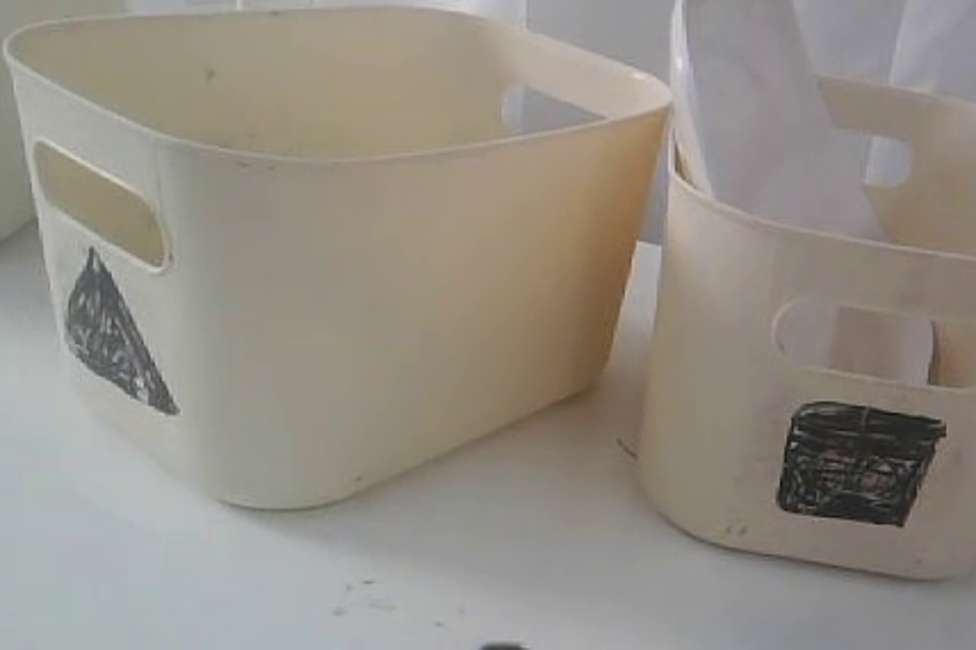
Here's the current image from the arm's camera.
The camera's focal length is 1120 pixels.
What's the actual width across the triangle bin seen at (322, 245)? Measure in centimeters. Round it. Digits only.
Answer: 24
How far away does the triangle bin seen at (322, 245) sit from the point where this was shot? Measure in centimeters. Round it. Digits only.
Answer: 37
